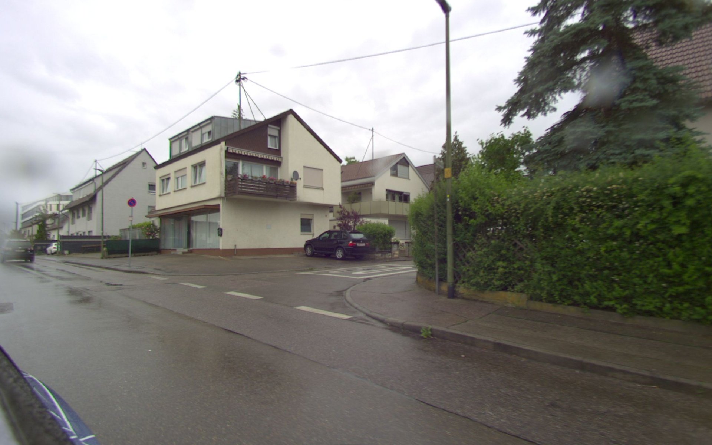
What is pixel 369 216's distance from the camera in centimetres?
3204

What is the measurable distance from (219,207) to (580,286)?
20162 mm

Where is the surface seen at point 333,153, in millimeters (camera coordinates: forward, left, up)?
(27376, 1264, 4895)

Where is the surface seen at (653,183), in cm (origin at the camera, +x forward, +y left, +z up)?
(532, -435, 53)

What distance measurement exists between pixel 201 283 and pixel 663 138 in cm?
1237

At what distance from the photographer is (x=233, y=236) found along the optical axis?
22336mm

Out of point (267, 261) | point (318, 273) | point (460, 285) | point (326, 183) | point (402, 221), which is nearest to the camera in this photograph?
point (460, 285)

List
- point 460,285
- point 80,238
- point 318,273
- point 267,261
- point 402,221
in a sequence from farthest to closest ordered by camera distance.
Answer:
point 80,238
point 402,221
point 267,261
point 318,273
point 460,285

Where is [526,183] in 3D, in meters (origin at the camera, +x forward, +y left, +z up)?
(7.50, -3.57, 0.74)

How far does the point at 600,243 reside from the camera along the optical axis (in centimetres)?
572

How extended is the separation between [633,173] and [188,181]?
24520 millimetres

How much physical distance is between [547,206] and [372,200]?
1116 inches

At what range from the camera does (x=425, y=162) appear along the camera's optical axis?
789 centimetres

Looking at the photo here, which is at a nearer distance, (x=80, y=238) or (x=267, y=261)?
(x=267, y=261)

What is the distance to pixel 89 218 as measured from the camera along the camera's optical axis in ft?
147

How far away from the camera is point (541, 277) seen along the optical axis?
646 cm

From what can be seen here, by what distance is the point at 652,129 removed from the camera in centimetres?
692

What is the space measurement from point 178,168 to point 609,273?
2629 centimetres

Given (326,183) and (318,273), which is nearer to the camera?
(318,273)

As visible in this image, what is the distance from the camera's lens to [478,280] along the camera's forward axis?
7362mm

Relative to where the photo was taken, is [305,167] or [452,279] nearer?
[452,279]

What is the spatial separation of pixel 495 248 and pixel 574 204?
160 cm

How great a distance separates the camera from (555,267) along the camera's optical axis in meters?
6.27
